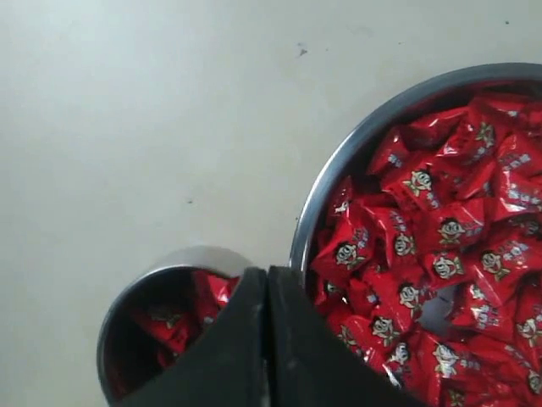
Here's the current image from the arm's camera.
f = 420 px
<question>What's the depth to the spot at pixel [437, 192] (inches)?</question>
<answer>9.0 inches</answer>
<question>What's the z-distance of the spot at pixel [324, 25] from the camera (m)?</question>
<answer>0.254 metres</answer>
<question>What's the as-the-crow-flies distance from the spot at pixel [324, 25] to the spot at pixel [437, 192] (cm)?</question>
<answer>11.9 centimetres</answer>
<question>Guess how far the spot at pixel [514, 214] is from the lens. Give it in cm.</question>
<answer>21.8 centimetres</answer>
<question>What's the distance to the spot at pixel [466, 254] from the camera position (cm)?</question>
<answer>22.9 centimetres</answer>
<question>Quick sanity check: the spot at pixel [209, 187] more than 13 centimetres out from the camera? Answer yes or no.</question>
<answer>yes</answer>
